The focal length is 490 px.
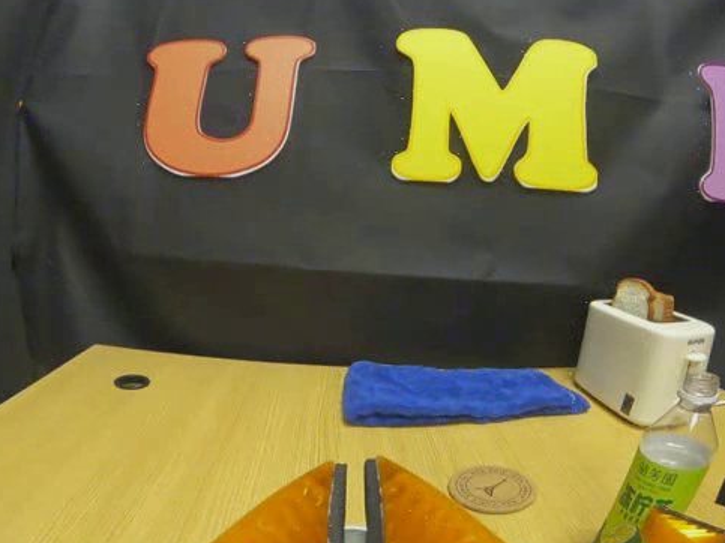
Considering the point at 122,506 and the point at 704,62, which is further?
the point at 704,62

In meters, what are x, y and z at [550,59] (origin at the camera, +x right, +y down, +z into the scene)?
(0.313, -0.398, 0.681)

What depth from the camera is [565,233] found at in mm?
702

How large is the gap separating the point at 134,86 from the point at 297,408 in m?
0.693

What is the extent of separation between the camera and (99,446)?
43.1 cm

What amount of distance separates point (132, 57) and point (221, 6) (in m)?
0.200

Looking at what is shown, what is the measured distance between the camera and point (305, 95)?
0.737 metres

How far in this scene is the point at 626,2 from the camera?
65.3 cm

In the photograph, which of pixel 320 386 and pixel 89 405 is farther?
pixel 320 386

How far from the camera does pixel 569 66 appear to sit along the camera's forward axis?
0.677m

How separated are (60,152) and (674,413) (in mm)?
965

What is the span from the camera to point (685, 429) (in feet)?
0.794

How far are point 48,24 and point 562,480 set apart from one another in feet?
3.996

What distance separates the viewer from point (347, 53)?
2.391 ft

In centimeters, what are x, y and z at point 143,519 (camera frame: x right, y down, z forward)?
(-18.3, 23.9, 32.4)

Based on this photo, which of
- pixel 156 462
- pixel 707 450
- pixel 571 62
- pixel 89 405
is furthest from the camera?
pixel 571 62

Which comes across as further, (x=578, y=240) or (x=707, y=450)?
(x=578, y=240)

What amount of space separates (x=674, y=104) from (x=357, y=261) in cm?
63.2

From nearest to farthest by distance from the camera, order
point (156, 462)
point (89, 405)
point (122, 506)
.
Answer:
point (122, 506) < point (156, 462) < point (89, 405)

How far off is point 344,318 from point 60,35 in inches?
33.51

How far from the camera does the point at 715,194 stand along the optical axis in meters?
0.643

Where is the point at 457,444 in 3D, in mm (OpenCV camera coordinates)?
(110, 226, 512)

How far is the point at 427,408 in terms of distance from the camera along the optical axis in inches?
22.03
